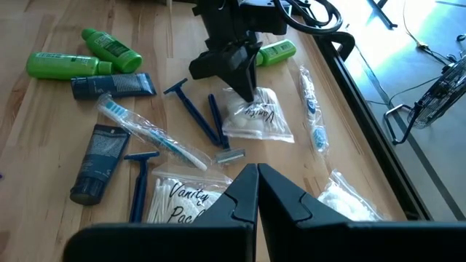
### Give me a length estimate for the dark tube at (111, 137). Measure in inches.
Approximately 3.9 in.

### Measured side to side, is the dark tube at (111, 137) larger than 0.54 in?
Yes.

